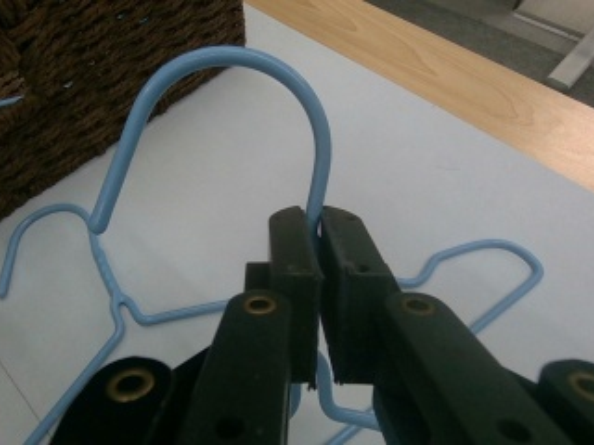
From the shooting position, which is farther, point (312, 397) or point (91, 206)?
point (91, 206)

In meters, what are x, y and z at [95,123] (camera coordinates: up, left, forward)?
(0.062, 0.126, 0.244)

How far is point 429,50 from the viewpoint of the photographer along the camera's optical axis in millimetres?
349

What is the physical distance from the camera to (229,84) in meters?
0.293

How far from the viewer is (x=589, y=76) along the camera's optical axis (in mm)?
1259

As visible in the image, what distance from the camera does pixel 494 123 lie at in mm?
309

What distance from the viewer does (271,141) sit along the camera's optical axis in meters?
0.268

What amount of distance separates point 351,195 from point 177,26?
15.0 cm

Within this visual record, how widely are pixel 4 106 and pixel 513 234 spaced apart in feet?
0.923

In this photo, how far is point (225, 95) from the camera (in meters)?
0.288

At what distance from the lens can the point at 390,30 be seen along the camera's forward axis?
362mm

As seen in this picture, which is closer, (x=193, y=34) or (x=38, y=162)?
(x=38, y=162)

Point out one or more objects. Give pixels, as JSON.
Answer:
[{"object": "blue wire hanger", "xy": [266, 63]}]

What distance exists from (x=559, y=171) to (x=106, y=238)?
0.988ft

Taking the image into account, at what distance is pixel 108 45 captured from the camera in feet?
0.711

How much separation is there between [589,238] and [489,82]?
15.3cm

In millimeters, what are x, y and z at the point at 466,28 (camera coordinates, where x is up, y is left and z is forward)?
(662, -577, 1403)

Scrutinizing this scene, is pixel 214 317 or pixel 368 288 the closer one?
pixel 368 288
